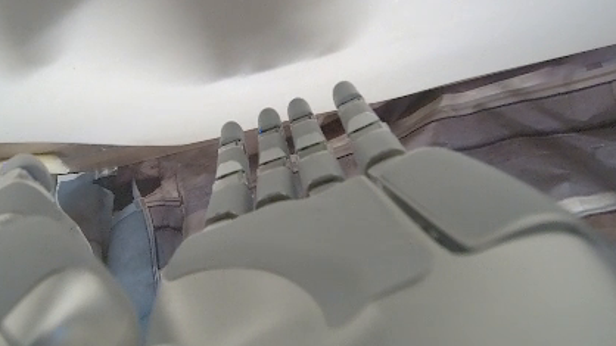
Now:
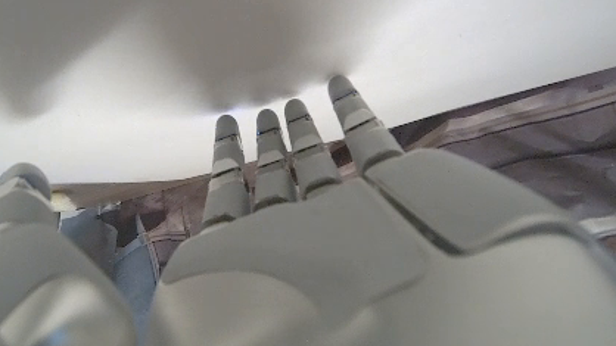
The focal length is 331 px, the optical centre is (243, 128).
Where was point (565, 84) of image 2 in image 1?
[564, 61]
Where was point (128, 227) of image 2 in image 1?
[125, 192]
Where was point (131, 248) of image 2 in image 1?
[128, 211]
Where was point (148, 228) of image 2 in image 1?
[143, 194]
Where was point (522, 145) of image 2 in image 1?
[515, 122]
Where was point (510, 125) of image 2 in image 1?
[505, 102]
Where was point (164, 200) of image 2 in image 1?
[159, 167]
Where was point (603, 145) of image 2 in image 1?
[596, 124]
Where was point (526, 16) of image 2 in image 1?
out of view
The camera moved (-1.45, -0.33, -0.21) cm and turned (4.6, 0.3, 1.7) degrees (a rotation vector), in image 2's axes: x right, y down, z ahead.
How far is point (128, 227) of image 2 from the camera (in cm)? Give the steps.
In image 1: (125, 192)
Lens distortion: small, but non-square pixels can throw off triangulation
Estimated depth ≈ 89.8 cm
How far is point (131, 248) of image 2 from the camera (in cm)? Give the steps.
In image 1: (128, 211)
Lens distortion: small, but non-square pixels can throw off triangulation
Estimated depth ≈ 86.4 cm
